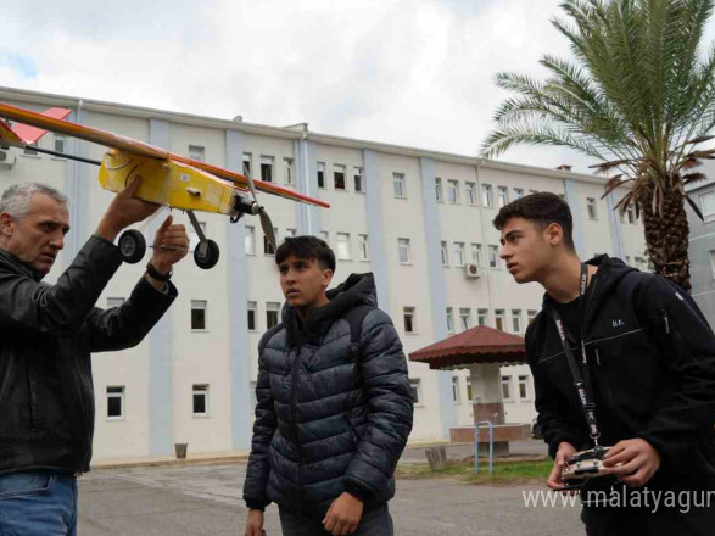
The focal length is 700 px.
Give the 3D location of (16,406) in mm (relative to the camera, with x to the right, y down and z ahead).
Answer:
(-1165, 473, 2337)

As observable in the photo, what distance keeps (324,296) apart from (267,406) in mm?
644

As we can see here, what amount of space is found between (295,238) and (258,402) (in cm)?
92

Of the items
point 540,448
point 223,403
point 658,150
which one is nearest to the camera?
point 658,150

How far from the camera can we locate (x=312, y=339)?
11.3 ft

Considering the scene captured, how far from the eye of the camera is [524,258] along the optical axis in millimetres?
3132

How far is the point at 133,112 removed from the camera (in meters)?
29.4

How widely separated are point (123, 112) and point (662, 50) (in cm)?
2242

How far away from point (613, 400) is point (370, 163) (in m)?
33.6

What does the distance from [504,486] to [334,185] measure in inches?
953

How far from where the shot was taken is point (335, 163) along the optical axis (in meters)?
35.2

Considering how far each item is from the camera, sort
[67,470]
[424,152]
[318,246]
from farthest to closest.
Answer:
[424,152] > [318,246] > [67,470]

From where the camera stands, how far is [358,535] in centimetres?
310

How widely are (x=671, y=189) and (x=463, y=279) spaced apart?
23706mm

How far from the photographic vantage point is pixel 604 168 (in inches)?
614

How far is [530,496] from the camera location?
10.5 meters

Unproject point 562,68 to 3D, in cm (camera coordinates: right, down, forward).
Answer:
(422, -413, 1490)

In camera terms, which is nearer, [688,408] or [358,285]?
[688,408]

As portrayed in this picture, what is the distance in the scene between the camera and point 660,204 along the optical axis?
13586mm

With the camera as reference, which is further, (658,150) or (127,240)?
(658,150)

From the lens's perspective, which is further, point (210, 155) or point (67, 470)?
point (210, 155)

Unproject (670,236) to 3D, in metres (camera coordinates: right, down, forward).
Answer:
(5.82, -0.58, 13.54)

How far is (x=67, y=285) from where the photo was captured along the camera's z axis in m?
2.30
